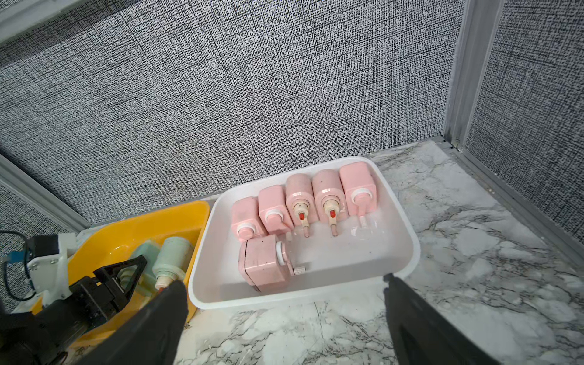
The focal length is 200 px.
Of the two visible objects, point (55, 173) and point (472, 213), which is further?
point (55, 173)

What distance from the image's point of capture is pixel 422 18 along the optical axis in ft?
1.319

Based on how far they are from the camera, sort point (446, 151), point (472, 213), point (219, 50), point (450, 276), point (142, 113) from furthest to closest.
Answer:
point (142, 113) > point (446, 151) > point (219, 50) > point (472, 213) > point (450, 276)

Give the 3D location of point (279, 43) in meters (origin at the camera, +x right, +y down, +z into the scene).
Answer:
(-0.009, -0.261, 0.428)

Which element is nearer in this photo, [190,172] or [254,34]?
[254,34]

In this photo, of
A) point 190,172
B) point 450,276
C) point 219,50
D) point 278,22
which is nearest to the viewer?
point 450,276

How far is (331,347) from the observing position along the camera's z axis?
27.9cm

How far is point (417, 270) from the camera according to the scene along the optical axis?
313mm

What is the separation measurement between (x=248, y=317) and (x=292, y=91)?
0.439 metres

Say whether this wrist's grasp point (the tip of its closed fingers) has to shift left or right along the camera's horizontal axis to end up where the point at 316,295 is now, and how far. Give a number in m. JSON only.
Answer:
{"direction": "right", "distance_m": 0.042}

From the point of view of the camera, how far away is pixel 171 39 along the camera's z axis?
0.425 metres

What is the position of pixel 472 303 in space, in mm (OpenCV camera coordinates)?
(247, 154, 267)

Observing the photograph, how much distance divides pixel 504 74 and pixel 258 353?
0.616m

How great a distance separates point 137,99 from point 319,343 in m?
0.610

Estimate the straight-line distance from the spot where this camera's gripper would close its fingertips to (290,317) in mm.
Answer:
274

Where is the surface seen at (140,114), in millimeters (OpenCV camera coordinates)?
(-371, -150, 525)

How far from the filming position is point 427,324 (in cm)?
6.7

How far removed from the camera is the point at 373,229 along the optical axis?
0.379m

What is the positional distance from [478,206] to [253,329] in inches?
16.86

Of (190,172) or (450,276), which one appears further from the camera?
(190,172)

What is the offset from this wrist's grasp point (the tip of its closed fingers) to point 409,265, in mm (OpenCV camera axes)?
(157, 53, 162)

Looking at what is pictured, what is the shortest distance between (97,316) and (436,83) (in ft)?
2.433

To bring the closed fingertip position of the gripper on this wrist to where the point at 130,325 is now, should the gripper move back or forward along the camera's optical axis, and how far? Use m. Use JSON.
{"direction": "back", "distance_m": 0.026}

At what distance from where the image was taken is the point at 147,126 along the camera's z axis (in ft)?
1.780

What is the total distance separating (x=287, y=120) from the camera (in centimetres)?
52.5

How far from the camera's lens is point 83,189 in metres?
0.669

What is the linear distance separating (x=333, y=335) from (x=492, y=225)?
0.985 ft
